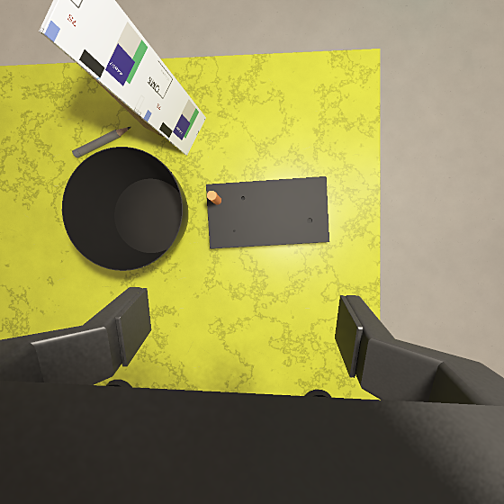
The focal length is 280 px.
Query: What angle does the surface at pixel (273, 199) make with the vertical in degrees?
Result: roughly 90°
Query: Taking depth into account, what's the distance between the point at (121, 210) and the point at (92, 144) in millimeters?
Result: roughly 120 mm
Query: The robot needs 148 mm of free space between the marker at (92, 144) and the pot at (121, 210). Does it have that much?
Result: nope
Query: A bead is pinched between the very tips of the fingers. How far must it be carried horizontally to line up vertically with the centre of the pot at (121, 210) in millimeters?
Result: roughly 206 mm
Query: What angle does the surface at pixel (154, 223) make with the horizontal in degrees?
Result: roughly 0°
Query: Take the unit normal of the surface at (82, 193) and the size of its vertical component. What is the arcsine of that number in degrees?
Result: roughly 9°
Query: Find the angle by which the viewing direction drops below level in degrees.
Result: roughly 87°
